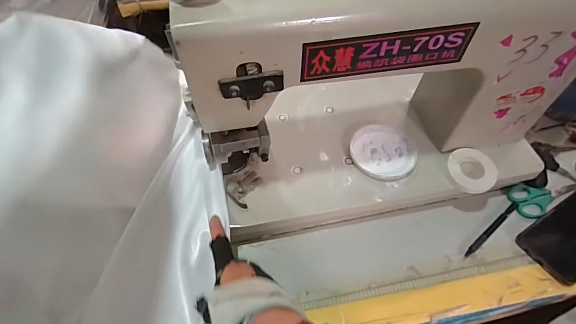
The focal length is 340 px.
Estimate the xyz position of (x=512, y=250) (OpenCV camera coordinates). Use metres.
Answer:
(0.305, 0.121, 0.475)

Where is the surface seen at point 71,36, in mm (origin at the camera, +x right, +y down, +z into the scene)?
(-198, -115, 301)

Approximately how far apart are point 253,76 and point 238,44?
37 mm

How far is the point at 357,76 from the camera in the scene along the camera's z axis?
34.3 cm

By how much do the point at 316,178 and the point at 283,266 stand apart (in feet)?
0.42

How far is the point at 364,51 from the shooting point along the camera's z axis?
318mm

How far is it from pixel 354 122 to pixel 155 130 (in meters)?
0.32

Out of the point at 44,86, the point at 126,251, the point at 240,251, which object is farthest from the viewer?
the point at 240,251

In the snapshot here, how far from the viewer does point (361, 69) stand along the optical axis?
0.34 metres

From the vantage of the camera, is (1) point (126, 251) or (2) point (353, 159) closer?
(1) point (126, 251)

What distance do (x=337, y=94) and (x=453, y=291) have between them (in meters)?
0.33

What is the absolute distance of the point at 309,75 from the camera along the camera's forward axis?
1.072 feet

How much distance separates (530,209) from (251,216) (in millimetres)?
401

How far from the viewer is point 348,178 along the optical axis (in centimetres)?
47.0

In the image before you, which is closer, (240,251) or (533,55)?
(533,55)

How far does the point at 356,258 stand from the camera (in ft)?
1.51

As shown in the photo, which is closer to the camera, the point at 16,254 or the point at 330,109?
the point at 16,254

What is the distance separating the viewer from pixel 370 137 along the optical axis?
508 mm

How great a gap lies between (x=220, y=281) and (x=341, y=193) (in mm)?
198

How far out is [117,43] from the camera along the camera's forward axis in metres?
0.34

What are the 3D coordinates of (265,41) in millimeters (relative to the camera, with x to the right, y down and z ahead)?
(-19, -103, 288)

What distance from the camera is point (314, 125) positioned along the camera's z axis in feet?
1.72

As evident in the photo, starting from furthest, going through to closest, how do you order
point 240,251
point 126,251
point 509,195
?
point 509,195
point 240,251
point 126,251
